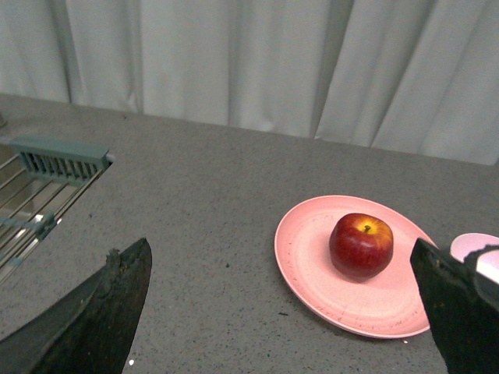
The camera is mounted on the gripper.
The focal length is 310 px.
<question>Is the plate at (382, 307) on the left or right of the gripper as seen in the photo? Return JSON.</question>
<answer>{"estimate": "right"}</answer>
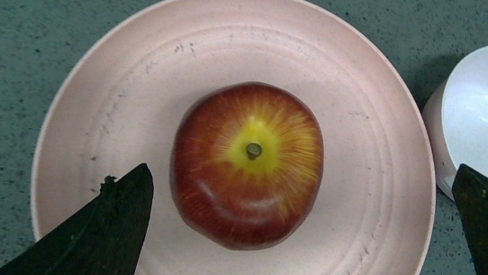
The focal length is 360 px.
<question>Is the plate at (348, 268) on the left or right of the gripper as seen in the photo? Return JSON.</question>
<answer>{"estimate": "right"}</answer>
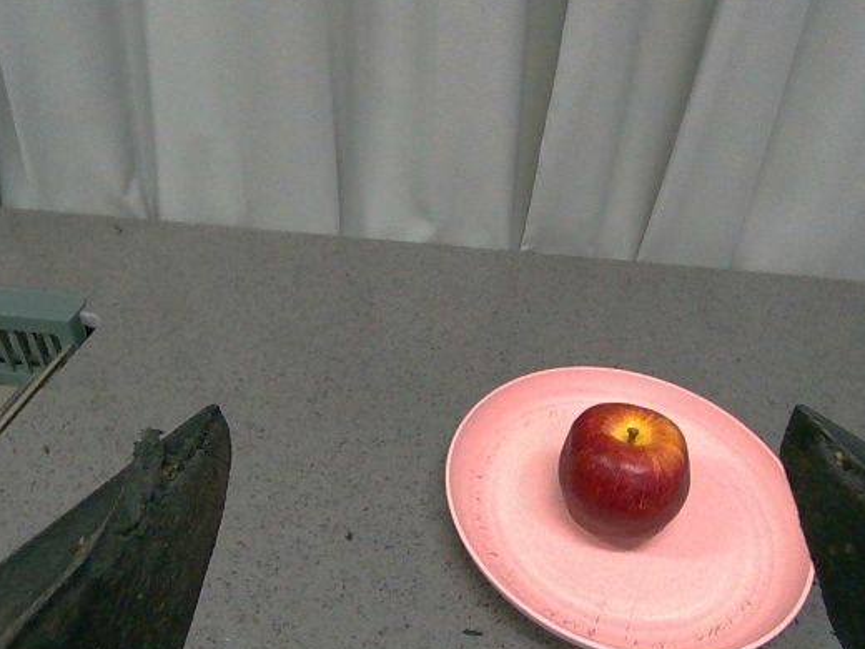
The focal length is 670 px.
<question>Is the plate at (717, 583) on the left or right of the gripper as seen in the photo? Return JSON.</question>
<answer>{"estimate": "right"}</answer>
